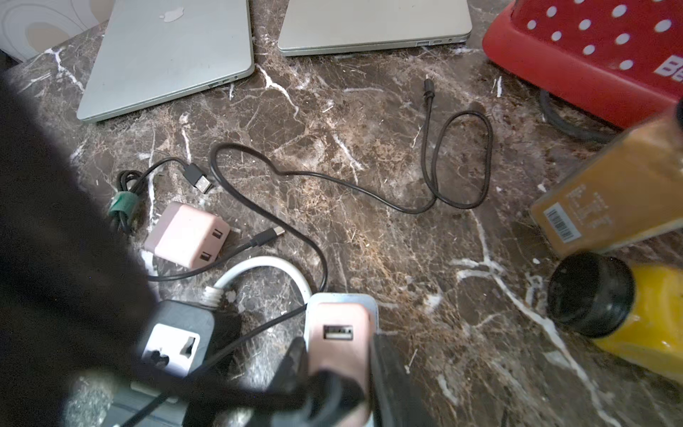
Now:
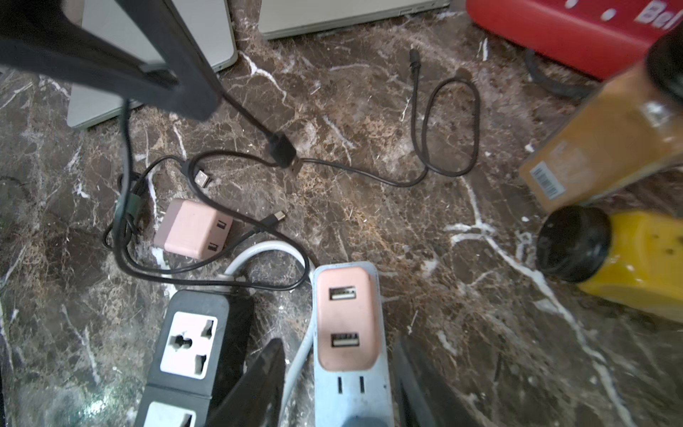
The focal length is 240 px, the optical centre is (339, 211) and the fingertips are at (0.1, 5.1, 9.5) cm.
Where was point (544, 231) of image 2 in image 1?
[557, 276]
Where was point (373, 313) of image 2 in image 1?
[370, 359]
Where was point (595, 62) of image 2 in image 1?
[611, 109]
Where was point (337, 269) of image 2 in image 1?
[334, 302]
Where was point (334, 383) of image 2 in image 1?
out of view
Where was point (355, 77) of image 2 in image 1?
[369, 100]
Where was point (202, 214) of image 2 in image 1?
[199, 220]
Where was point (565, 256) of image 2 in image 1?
[581, 307]
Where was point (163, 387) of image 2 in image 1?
[130, 409]
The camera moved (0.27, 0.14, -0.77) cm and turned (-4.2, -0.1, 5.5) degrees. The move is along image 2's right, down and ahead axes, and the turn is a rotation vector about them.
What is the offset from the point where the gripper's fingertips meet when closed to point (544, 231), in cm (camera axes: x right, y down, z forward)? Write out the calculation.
In image 1: (557, 276)
Lens distortion: small
With the camera's turn undone = (557, 276) rotated by (4.2, 0.1, -5.5) degrees = (559, 237)
Shift in x = 559 - 544 = 15 px
Pixels from centre = 559 - 339 = 220 px
Depth = (focal length * move right - pixels from centre * move ahead) / shift = (240 * 0.27 - 220 * (-0.77)) / 15 = (64.8 - (-169.4)) / 15 = 234.2 / 15 = 15.6 cm
Right of the camera = (x - centre x) * depth / focal length = (544 - 339) * 15.6 / 240 = 13.3 cm
Down from the camera = (y - centre y) * depth / focal length = (231 - 211) * 15.6 / 240 = 1.3 cm
From the fingertips = (right, down, depth) - fingertips = (13.3, 1.3, 15.6) - (0.1, 5.1, 9.5) = (13.2, -3.8, 6.1) cm
Is that point where the fingertips would close? no
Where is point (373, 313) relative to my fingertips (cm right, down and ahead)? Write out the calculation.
In image 1: (370, 359)
Lens distortion: small, but non-square pixels can throw off triangulation
Estimated depth ~ 10.7 cm
Right of the camera ~ 1.5 cm
Down from the camera ~ 4.2 cm
From the fingertips = (right, down, depth) - fingertips = (1.5, 4.2, 10.7) - (0.1, 5.1, 9.5) = (1.4, -0.9, 1.2) cm
Is that point where the fingertips would close? maybe
